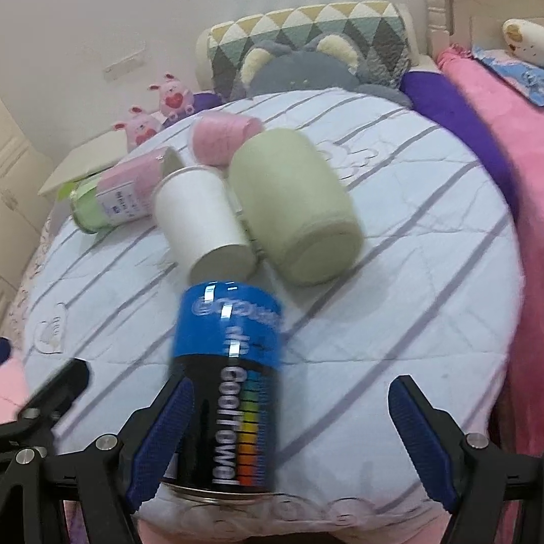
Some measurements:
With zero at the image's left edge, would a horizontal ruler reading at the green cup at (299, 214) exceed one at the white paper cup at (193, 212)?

Yes.

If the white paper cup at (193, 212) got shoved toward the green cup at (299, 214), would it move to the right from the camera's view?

Yes.

